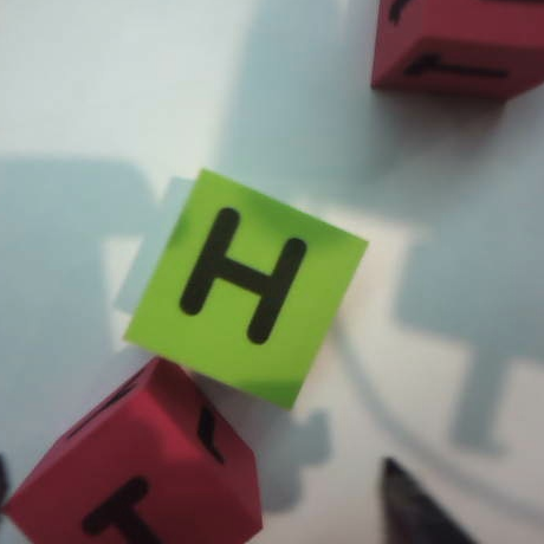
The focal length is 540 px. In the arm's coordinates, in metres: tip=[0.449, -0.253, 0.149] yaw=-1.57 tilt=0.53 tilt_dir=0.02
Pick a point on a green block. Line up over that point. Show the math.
Green block: at (252, 277)
Spot straight below the gripper: (219, 371)
Offset right in the picture ~ 0.011 m
Offset up in the picture ~ 0.035 m
Picture right, in the arm's axes = (cos(yaw), sin(yaw)) = (cos(-1.57), sin(-1.57)) = (0.001, -1.000)
Picture up, in the arm's axes = (-sin(yaw), cos(yaw)) = (1.000, 0.001)
Move = offset right * picture right + offset up * picture up = 0.011 * (0.001, -1.000) + 0.035 * (1.000, 0.001) = (0.035, -0.011) m
Target = tip + move = (0.449, -0.253) + (0.035, -0.011) = (0.484, -0.264) m
Distance to move = sqrt(0.035**2 + (-0.011)**2) = 0.037 m
Lined up to begin with (within 0.02 m)? 0.037 >= 0.02, so no
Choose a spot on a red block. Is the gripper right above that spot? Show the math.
Red block: at (153, 470)
Spot straight below the gripper: (219, 371)
Offset right in the picture ~ -0.015 m
Offset up in the picture ~ -0.018 m
Picture right, in the arm's axes = (cos(yaw), sin(yaw)) = (cos(-1.57), sin(-1.57)) = (0.001, -1.000)
Picture up, in the arm's axes = (-sin(yaw), cos(yaw)) = (1.000, 0.001)
Move = offset right * picture right + offset up * picture up = -0.015 * (0.001, -1.000) + (-0.018) * (1.000, 0.001) = (-0.018, 0.015) m
Target = tip + move = (0.449, -0.253) + (-0.018, 0.015) = (0.431, -0.238) m
Distance to move = sqrt((-0.018)**2 + 0.015**2) = 0.023 m
Lined up (within 0.02 m)? 0.023 >= 0.02, so no
